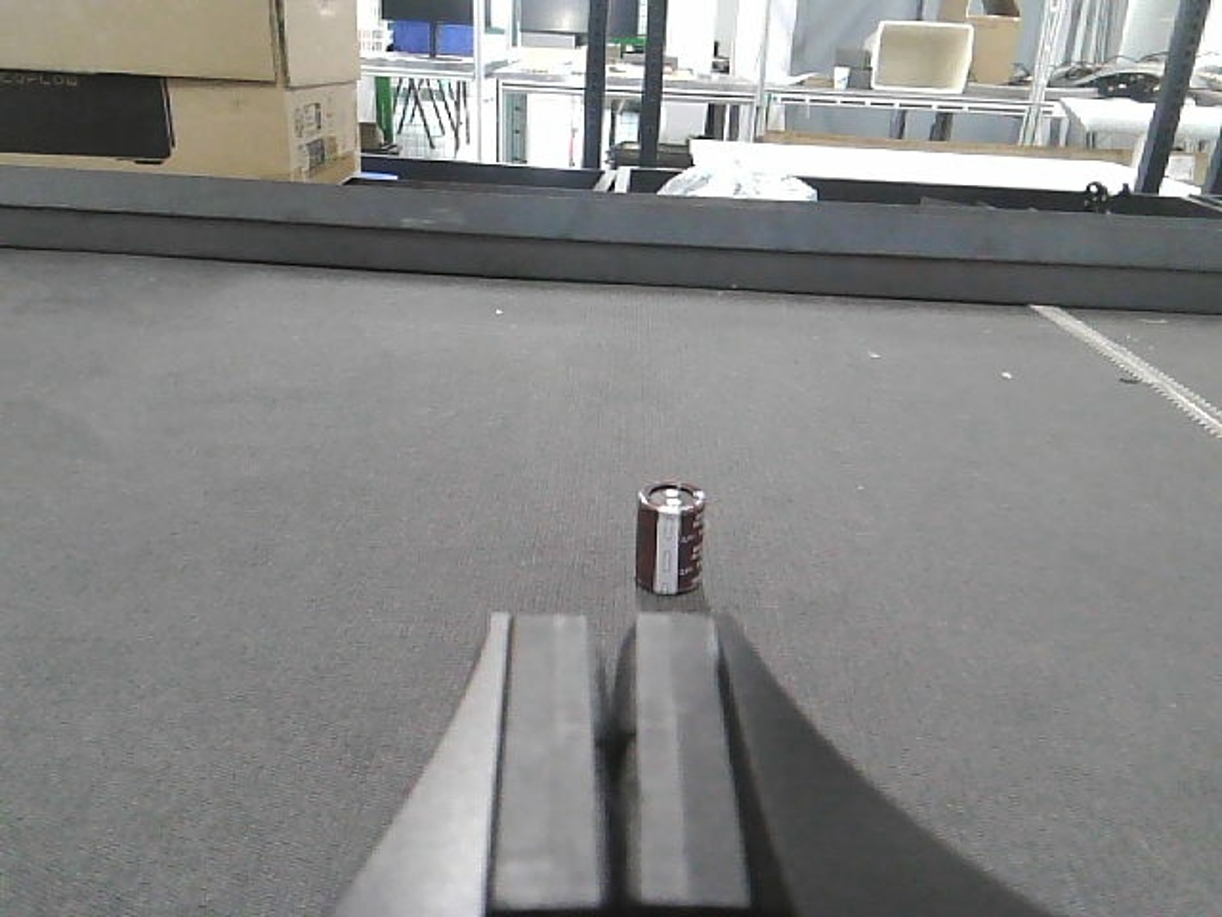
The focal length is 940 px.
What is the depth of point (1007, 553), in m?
0.456
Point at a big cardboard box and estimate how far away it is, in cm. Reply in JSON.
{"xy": [149, 125], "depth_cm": 88.4}
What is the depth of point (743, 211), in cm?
87.5
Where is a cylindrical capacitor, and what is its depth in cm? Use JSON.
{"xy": [669, 507], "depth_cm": 39.5}
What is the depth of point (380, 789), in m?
0.301
